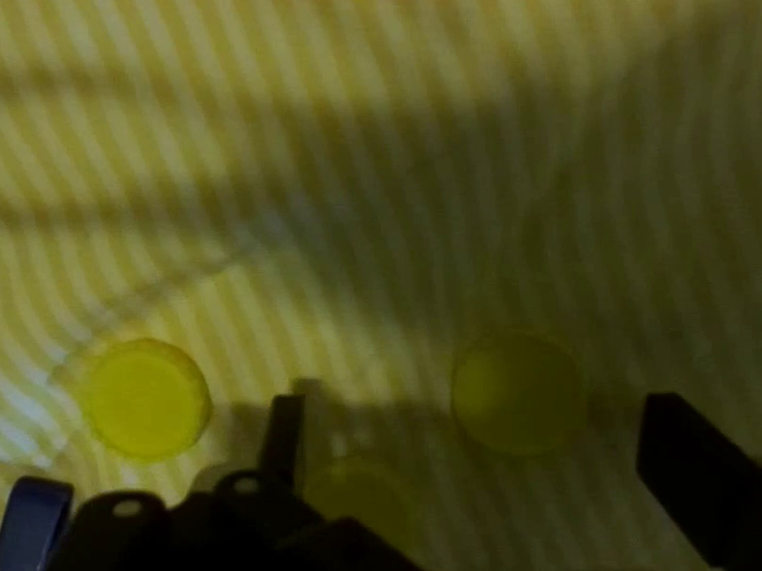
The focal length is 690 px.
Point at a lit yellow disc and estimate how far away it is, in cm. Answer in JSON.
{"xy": [146, 400], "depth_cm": 17.5}
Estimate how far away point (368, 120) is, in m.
0.152
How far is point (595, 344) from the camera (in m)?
0.161
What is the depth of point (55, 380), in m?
0.177
